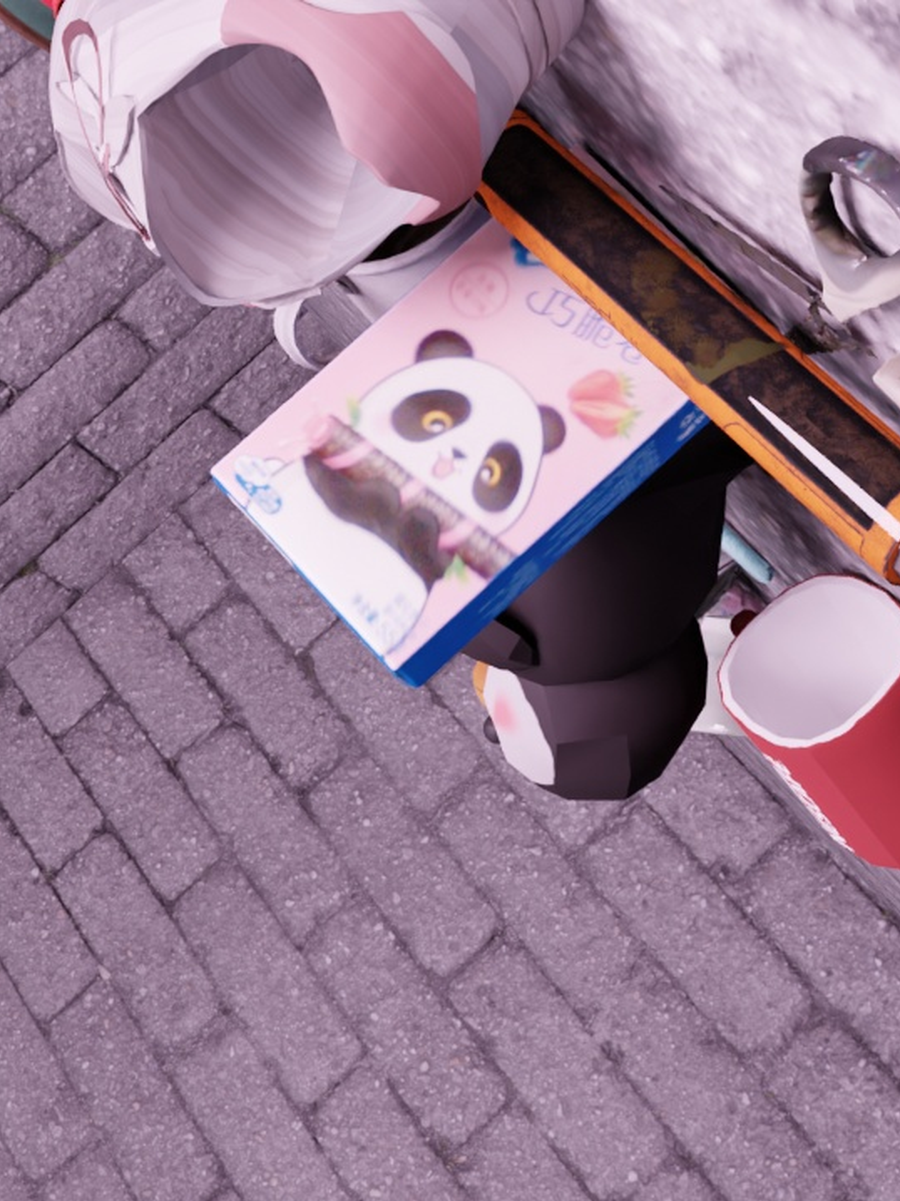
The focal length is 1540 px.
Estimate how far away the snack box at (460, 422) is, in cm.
46.9
